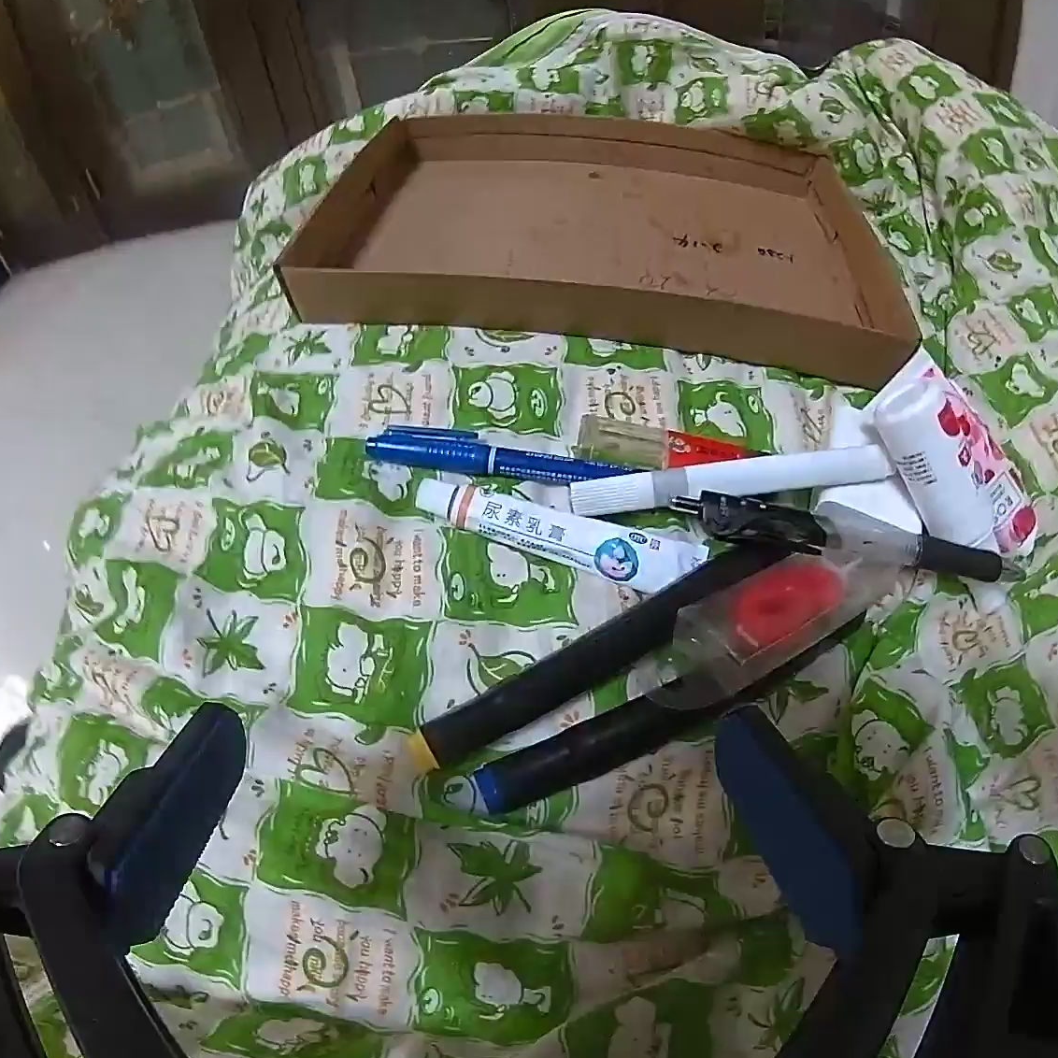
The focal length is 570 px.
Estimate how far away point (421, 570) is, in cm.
22.9
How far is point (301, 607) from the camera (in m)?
0.216
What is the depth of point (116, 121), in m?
1.122
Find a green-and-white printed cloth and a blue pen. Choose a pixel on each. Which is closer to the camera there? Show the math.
Green-and-white printed cloth: at (361, 945), depth ≈ 14.5 cm
Blue pen: at (419, 448), depth ≈ 24.8 cm
Comparison: 14.5 < 24.8
Closer to the camera: green-and-white printed cloth
